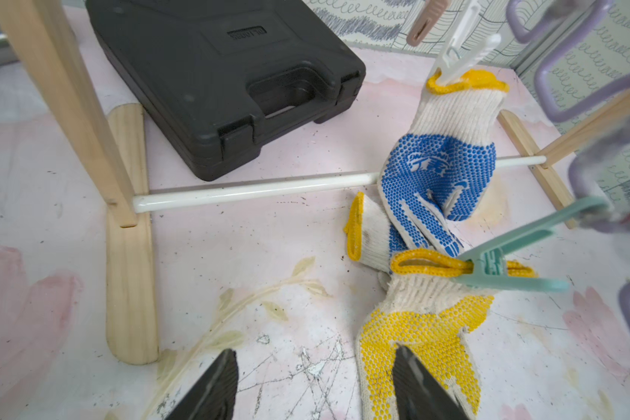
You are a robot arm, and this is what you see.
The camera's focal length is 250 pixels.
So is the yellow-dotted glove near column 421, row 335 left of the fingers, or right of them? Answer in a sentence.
With the gripper as reference, the yellow-dotted glove near column 421, row 335 sits to the right.
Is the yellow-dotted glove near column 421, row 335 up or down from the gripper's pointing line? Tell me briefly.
Move the gripper down.
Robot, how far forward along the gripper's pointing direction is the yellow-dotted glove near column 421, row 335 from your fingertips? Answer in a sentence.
The yellow-dotted glove near column 421, row 335 lies ahead of the gripper tips, along the gripper axis, by 8.7 cm.
